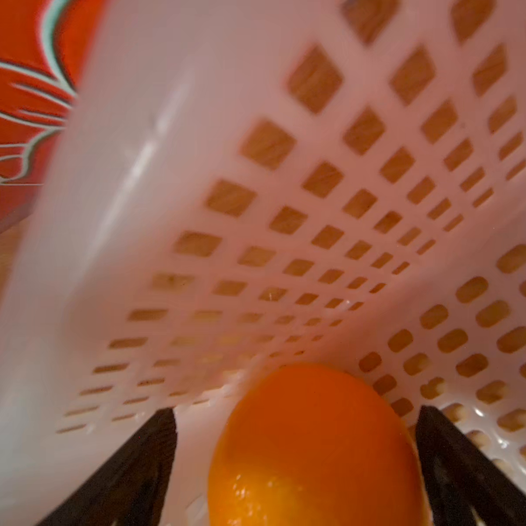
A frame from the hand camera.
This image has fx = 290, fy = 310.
Q: In the left-right direction, how far is the orange at (x=314, y=455) from the fingers?
A: 0.004 metres to the right
